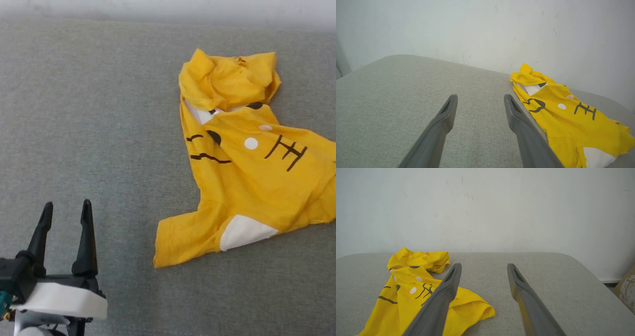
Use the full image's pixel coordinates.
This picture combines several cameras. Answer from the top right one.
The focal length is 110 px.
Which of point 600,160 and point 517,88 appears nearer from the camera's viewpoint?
point 600,160

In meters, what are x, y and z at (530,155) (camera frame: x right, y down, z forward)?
(0.023, 0.037, 0.056)

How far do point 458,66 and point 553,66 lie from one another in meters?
0.50

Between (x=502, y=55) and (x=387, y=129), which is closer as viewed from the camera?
(x=387, y=129)

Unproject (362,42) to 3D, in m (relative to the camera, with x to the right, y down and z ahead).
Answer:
(-0.671, -0.215, 0.593)

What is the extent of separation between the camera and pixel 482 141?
0.19 metres

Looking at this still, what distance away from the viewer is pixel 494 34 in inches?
21.52

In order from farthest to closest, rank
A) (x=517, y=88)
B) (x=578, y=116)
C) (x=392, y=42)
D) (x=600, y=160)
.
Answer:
(x=392, y=42) > (x=517, y=88) > (x=578, y=116) > (x=600, y=160)

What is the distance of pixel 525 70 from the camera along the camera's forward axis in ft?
1.14

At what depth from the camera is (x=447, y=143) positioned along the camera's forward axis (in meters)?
0.18

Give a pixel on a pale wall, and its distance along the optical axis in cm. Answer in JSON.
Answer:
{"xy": [452, 27], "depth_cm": 54.1}

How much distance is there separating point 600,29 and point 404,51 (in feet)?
3.21

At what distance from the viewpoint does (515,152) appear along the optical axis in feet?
0.62

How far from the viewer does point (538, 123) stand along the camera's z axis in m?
0.24

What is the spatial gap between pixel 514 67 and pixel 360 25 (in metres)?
0.83

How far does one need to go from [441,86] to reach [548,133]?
0.859ft

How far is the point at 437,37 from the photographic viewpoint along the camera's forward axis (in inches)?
22.26

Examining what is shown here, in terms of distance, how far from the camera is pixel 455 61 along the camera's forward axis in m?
0.63
